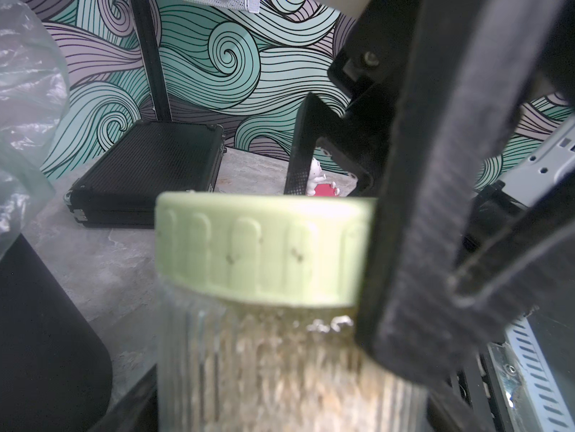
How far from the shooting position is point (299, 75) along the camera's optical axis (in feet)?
1.96

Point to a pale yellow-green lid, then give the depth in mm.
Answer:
(262, 247), 42 mm

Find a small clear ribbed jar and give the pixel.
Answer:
(206, 373)

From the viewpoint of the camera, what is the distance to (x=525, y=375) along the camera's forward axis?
299 mm

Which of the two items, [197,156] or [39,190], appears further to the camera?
[197,156]

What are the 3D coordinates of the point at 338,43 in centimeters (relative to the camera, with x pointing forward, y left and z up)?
(54.2, -11.3, 35.6)

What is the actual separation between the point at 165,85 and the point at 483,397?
0.89 m

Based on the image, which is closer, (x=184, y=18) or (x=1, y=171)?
(x=1, y=171)

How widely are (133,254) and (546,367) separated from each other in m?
0.59

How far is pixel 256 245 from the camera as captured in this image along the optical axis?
0.137ft

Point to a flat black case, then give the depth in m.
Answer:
(146, 168), 0.442 m

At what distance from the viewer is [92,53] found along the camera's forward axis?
1.716ft

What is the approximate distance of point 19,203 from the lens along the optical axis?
10.4 cm

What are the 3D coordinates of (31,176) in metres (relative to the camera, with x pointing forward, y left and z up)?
(0.115, 0.123, 0.018)

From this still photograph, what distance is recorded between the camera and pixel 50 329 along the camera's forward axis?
0.17 m

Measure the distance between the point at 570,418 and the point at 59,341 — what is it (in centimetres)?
51.4

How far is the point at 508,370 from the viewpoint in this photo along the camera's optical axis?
11.78 inches

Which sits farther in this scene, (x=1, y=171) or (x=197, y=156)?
(x=197, y=156)

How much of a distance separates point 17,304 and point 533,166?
0.50m

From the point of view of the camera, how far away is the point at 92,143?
56.3 centimetres
